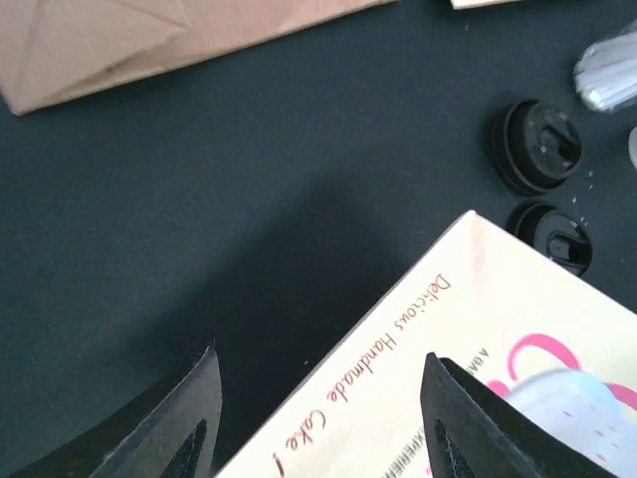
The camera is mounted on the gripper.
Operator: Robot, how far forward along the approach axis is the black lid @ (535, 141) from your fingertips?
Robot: 26.7 centimetres
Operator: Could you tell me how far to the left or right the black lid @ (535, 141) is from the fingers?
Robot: right by 18.0 centimetres
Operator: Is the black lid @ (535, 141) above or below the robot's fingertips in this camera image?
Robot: above
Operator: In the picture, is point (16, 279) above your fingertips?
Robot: yes
